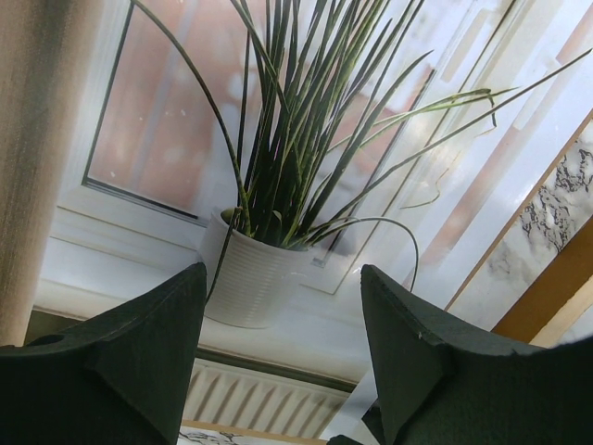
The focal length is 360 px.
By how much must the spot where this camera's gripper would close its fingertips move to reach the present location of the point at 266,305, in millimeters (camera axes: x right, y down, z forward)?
(-9, 17, 18)

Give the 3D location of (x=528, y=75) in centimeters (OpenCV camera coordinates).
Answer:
(8.9, -5.9, 13.9)

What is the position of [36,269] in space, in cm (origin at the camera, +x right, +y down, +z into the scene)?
(-10.3, 1.7, 14.1)

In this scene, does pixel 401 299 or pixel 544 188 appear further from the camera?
pixel 544 188

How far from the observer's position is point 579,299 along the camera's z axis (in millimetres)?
181

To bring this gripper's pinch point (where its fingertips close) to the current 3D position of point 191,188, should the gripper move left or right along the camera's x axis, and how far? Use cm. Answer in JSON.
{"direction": "left", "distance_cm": 3.4}

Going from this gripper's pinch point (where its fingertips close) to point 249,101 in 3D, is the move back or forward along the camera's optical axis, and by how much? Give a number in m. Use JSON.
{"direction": "back", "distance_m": 0.023}

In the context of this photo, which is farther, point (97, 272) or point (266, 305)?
point (266, 305)

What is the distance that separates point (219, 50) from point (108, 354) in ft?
0.315

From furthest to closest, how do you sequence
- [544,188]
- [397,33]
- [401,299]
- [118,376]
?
[544,188]
[397,33]
[401,299]
[118,376]

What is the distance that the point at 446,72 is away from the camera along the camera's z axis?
0.435 feet

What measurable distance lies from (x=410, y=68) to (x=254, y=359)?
146 millimetres

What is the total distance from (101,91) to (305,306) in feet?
0.390

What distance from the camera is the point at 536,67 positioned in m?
0.138

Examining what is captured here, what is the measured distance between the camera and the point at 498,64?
135 mm

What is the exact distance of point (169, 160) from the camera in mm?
131

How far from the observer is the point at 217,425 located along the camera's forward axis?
196 millimetres

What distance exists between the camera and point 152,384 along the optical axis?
9.4 centimetres

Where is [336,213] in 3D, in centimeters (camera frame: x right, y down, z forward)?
(1.5, -0.6, 15.1)

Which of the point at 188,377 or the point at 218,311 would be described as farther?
the point at 218,311

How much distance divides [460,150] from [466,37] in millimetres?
42

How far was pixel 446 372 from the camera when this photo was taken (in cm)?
6.4

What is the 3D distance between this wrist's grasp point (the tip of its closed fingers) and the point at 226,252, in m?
0.025

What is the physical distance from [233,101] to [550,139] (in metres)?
0.135

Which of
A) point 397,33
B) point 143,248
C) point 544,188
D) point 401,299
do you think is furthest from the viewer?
point 544,188

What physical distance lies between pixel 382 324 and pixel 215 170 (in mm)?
80

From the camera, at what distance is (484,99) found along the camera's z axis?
14.1 centimetres
